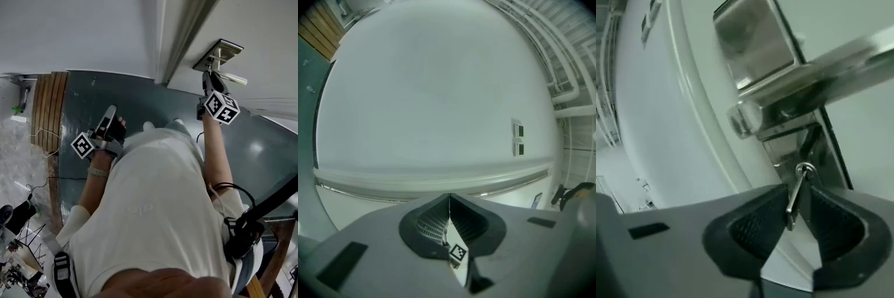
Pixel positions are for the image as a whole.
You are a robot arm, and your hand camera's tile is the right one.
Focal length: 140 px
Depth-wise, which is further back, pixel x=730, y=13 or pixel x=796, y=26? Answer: pixel x=730, y=13
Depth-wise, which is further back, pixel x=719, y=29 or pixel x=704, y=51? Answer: pixel x=704, y=51
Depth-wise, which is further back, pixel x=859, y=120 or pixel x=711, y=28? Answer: pixel x=711, y=28
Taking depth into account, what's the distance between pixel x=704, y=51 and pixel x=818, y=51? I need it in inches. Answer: 5.9 inches
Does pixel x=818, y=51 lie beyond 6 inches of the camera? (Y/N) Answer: N
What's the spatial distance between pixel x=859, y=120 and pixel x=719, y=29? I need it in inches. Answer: 6.7 inches
